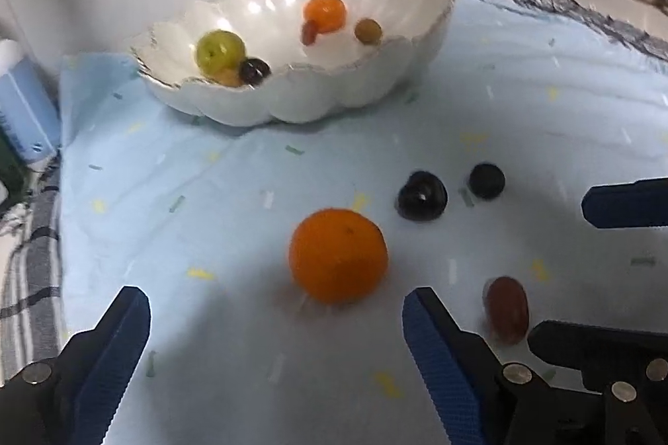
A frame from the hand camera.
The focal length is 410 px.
Question: To reach the red grape seen at column 505, row 308 from the image centre, should the gripper move away from or towards the image's left edge?
Answer: away from

Question: Facing the camera, which way do I nudge the green fruit seen at column 221, row 51 so it gets nearer the white pump bottle seen at column 12, row 93, my right or left?
Answer: right

Question: Would the camera flash's light be weaker by the time it reached the orange seen at column 338, row 255 than at the green fruit seen at column 221, row 51?
Answer: no

Question: In the OpenGL convention, where the camera looks down the negative z axis, which object has a z value nearer to zero, the red grape seen at column 505, row 308 or the white pump bottle seen at column 12, row 93?
Answer: the red grape

Question: Using column numbers that increase to the right, is the column of the green fruit seen at column 221, row 51 the bigger number compared with the red grape seen at column 505, row 308?
Answer: no

